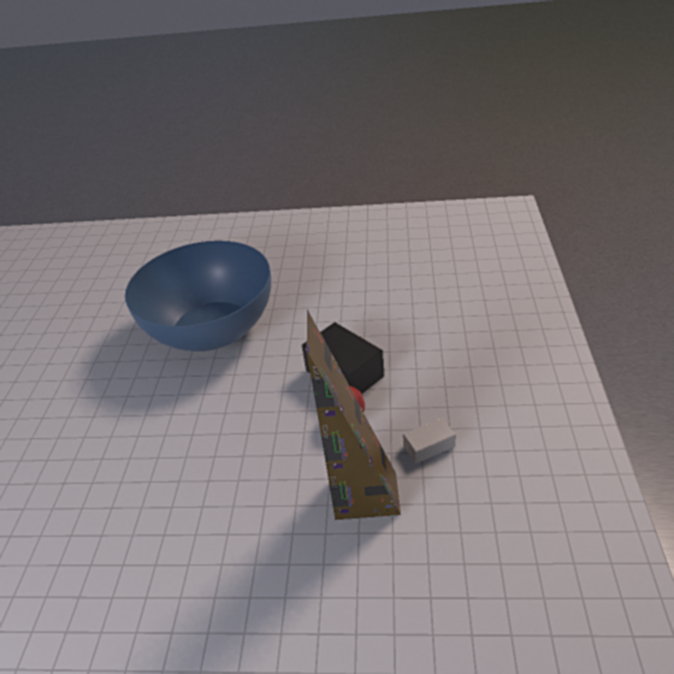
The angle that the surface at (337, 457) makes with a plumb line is 0 degrees.
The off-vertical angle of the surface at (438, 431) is 90 degrees.
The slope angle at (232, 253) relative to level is 79 degrees.
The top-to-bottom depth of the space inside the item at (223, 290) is 67 mm.
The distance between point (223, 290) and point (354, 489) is 370 mm.
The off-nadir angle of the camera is 50 degrees.
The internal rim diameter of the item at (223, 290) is 164 mm.
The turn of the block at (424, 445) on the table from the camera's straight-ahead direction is 70 degrees.
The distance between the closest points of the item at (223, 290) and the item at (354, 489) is 192 mm.
